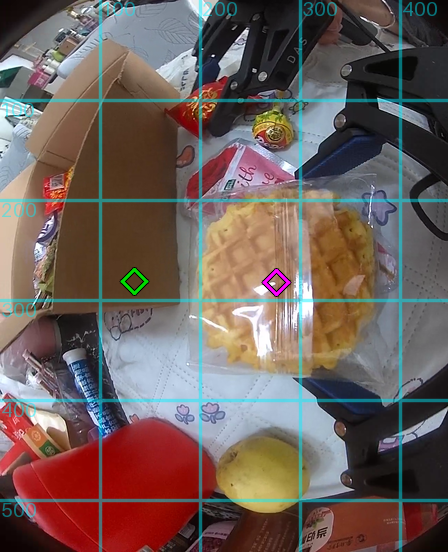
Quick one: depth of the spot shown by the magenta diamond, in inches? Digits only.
3.2
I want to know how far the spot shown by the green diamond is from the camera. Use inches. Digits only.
4.1
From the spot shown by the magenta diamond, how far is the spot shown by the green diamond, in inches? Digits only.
2.9
